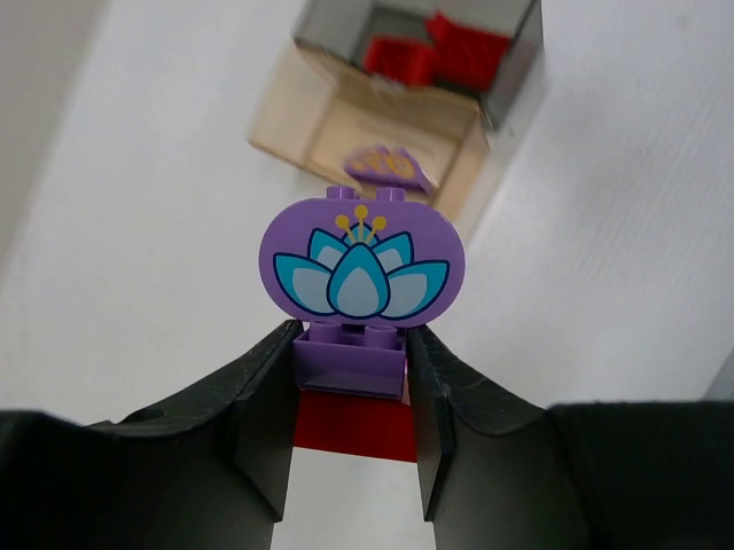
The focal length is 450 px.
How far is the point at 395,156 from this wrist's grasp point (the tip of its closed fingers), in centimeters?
20.2

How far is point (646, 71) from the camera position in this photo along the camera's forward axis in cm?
28.7

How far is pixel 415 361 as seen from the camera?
0.118 meters

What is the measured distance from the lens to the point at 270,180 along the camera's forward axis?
40.7 centimetres

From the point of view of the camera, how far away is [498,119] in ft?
1.029

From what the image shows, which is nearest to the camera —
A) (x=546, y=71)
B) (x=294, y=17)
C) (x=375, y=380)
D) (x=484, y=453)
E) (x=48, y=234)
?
(x=484, y=453)

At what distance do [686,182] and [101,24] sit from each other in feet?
2.042

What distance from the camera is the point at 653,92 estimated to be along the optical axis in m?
0.285

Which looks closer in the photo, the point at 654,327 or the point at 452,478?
the point at 452,478

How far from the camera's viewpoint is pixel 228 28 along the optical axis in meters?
0.442

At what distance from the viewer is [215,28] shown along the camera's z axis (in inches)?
17.68

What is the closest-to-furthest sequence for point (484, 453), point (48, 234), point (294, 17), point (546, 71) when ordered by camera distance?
point (484, 453), point (546, 71), point (294, 17), point (48, 234)

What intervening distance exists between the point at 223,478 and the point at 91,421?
52.1 cm

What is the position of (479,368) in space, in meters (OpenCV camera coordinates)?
(0.078, 0.062, 0.318)

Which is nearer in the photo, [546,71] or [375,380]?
[375,380]

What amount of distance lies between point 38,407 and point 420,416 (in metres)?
0.599

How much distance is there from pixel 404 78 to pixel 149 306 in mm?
335

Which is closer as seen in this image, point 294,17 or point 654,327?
point 654,327

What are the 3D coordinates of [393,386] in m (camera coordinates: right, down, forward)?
(0.007, 0.031, 0.133)

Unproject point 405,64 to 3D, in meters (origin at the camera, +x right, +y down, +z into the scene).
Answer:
(0.026, -0.162, 0.333)

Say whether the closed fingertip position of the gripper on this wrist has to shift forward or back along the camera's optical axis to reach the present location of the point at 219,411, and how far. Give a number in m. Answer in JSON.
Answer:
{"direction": "back", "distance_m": 0.075}

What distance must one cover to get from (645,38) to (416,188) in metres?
0.175

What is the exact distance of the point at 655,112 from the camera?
0.931 feet

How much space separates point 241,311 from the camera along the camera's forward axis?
0.410m

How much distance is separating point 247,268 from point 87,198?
253 millimetres

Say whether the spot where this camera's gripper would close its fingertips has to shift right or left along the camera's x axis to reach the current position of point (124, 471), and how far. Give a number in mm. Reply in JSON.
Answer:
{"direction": "left", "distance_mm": 21}

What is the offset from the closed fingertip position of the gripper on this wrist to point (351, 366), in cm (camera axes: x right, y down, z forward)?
(0.0, 0.9, -1.7)
